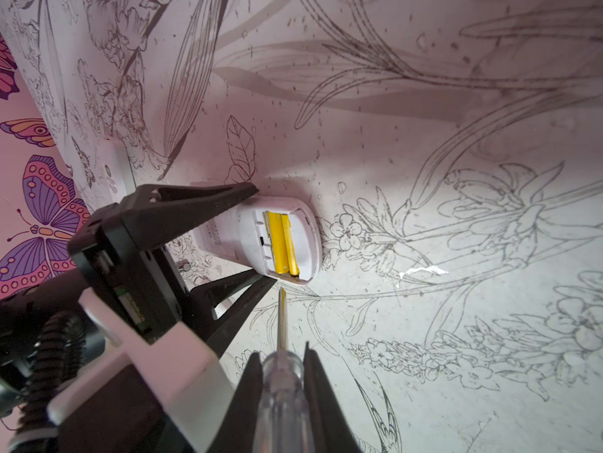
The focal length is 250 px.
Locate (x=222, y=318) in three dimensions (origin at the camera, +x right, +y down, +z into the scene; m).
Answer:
(-0.055, 0.059, 0.173)

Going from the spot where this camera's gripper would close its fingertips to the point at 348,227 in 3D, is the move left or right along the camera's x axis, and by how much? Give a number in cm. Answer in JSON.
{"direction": "right", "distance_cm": 3.6}

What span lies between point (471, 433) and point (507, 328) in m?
0.079

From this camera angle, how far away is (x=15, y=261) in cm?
47.9

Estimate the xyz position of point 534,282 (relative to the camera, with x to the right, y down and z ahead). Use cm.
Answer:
(9.6, 2.2, 11.5)

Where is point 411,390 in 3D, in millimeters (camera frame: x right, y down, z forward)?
(72, 102, 178)

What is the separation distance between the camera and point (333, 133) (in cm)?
13.8

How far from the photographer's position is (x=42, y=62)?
0.358m

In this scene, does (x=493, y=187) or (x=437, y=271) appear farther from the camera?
(x=437, y=271)

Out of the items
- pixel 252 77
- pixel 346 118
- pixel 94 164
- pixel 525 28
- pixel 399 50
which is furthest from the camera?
pixel 94 164

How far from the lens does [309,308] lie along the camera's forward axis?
207 mm

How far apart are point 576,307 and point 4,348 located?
26.5 centimetres

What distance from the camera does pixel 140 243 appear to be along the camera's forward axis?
0.127 meters

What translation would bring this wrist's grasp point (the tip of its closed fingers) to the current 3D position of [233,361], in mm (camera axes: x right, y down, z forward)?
(-85, 123, 250)

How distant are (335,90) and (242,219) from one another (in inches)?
3.97

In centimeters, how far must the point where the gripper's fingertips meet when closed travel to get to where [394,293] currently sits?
8.8

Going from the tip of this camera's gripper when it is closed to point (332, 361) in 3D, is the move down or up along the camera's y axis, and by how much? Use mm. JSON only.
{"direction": "down", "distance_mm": 56}

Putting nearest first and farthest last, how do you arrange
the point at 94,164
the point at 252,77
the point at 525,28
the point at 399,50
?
1. the point at 525,28
2. the point at 399,50
3. the point at 252,77
4. the point at 94,164

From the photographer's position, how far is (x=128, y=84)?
0.783 feet

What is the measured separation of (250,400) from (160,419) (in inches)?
1.15

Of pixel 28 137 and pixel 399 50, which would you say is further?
pixel 28 137

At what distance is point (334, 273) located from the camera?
17.8 cm

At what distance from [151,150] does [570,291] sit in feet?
1.062

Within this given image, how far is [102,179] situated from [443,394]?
50.2 cm

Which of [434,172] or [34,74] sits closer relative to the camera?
[434,172]

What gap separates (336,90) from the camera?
0.422ft

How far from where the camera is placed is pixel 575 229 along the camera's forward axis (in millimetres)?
101
